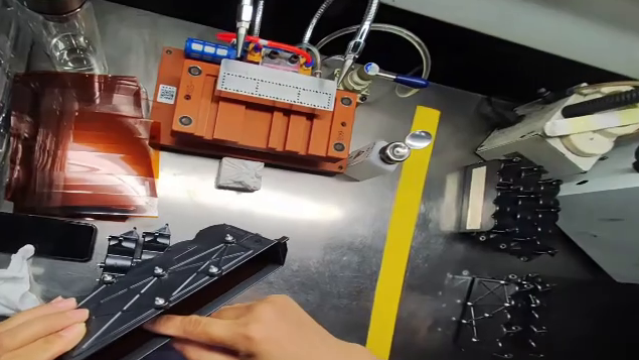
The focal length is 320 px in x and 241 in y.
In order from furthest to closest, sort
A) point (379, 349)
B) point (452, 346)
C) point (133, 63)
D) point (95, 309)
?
point (452, 346)
point (379, 349)
point (133, 63)
point (95, 309)

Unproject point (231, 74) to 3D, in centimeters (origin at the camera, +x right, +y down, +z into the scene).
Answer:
(-11.7, -18.2, 45.6)

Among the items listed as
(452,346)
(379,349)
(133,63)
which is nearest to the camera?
(133,63)

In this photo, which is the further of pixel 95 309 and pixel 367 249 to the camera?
pixel 367 249

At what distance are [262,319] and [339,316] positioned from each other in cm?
42.3

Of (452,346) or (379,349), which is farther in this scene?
(452,346)

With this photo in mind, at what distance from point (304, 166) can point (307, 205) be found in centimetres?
8.8

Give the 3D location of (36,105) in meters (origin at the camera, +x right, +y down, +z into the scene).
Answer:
(-0.385, -0.152, 0.389)

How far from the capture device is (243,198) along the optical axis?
21.48 inches

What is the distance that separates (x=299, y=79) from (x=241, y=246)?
372 mm

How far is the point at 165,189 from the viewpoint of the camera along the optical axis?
47.2cm

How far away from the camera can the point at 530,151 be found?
0.730 meters

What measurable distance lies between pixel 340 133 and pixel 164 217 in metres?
0.312

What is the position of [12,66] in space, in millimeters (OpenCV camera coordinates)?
(-393, -209, 369)

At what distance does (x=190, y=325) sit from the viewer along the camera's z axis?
16.6 cm

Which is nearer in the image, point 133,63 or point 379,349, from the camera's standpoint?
point 133,63

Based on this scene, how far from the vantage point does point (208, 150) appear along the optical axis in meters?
0.484

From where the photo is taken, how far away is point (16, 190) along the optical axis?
347mm

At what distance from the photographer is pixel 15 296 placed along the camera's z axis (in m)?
0.295

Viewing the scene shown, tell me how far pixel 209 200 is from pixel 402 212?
358 millimetres

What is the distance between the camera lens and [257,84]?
46.8 centimetres

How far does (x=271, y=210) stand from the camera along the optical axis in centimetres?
55.4

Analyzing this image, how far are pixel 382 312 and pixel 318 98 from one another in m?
0.479
